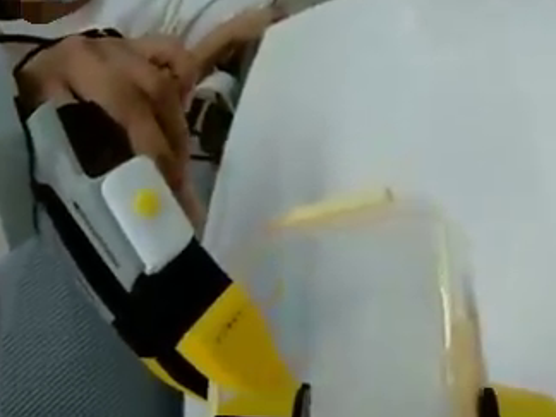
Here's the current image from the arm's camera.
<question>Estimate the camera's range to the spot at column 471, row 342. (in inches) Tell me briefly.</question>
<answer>The camera sees the spot at column 471, row 342 at a depth of 6.2 in.</answer>
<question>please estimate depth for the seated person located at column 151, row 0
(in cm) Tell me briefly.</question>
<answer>The depth of the seated person located at column 151, row 0 is 72.6 cm.</answer>
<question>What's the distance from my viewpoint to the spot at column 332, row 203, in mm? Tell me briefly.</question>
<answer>Along the camera's viewing axis, the spot at column 332, row 203 is 252 mm out.</answer>
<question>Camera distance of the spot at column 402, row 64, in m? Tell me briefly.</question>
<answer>From the lens, the spot at column 402, row 64 is about 0.291 m away.</answer>
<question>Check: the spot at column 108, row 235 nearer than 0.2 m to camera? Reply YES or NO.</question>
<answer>YES.</answer>
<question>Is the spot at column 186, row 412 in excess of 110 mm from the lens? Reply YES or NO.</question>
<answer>YES.</answer>
